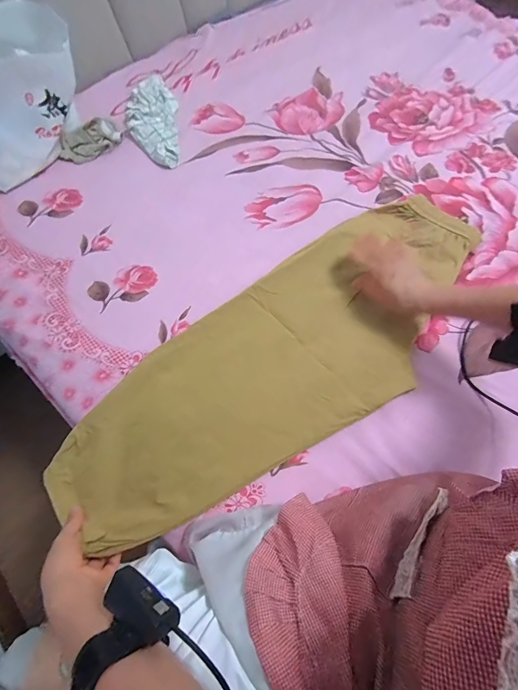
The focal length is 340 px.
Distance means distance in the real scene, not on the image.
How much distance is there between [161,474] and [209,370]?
17.4 cm

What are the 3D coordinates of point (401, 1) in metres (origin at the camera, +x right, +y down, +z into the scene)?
(0.484, -1.167, 1.150)

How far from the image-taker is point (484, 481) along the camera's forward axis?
40.8cm

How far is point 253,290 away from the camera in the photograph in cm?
62.7

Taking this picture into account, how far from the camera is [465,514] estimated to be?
306 mm

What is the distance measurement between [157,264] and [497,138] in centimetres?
89.2

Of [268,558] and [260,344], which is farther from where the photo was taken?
[260,344]

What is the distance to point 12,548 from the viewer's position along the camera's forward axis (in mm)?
930

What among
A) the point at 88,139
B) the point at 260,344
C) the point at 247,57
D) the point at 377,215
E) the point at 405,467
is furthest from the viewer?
the point at 247,57

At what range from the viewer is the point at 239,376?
0.56m

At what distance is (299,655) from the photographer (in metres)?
0.32

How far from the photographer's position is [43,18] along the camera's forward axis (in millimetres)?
725

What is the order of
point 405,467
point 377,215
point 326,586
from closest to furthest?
point 326,586 → point 405,467 → point 377,215

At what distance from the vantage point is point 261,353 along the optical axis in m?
0.58

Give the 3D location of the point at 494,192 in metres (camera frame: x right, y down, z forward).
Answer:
(0.531, -0.343, 0.762)

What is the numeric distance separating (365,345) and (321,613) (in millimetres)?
387

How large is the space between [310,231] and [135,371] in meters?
0.45

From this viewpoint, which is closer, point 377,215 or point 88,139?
point 377,215

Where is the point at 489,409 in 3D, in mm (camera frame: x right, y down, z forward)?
(366, 103, 536)

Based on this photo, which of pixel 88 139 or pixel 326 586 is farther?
pixel 88 139

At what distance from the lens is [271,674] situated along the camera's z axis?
307mm

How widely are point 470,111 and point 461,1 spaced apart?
0.58 meters

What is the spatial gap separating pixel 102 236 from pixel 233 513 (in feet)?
1.95
